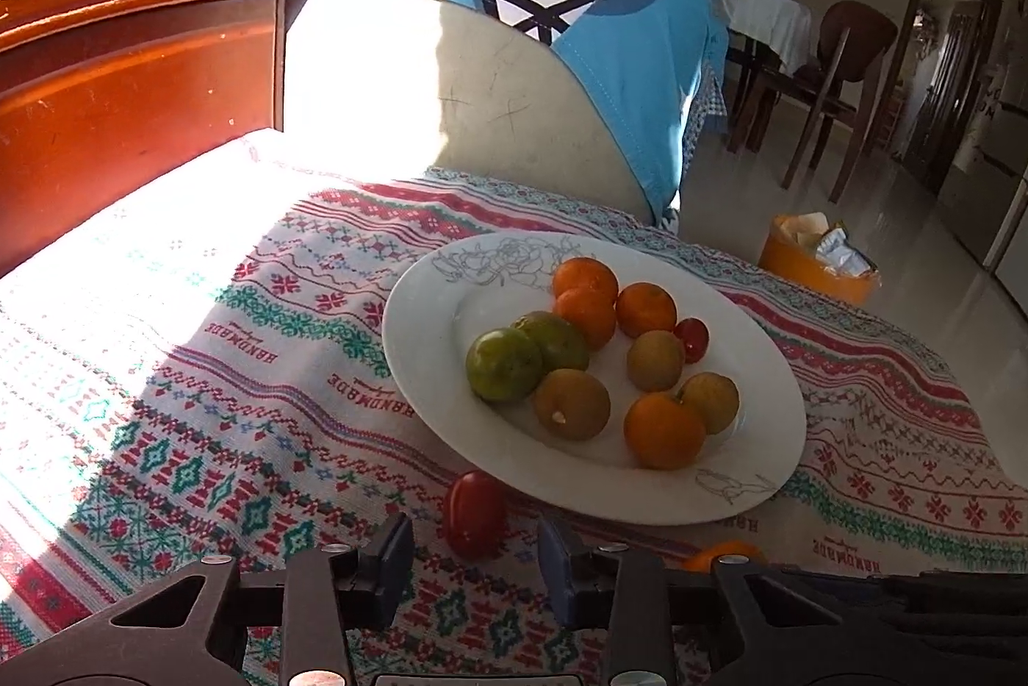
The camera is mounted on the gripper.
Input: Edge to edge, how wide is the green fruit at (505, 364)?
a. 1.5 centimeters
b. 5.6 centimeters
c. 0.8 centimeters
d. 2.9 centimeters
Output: d
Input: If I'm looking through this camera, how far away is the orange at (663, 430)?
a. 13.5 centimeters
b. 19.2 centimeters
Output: b
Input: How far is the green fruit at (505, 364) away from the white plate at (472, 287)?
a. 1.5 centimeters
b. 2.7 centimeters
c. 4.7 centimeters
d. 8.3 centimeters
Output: d
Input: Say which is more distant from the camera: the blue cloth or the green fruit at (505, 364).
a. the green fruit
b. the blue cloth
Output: b
